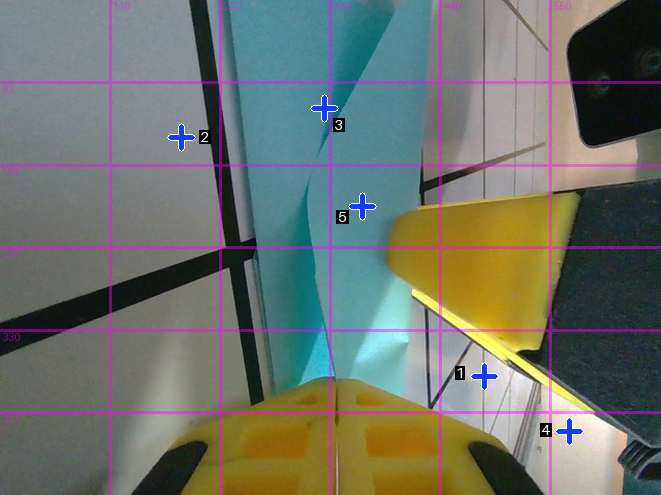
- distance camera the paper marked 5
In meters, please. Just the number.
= 0.107
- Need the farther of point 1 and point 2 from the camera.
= point 1
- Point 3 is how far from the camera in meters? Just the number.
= 0.101
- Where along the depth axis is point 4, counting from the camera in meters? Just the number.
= 0.614
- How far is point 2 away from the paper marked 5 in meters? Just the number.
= 0.051
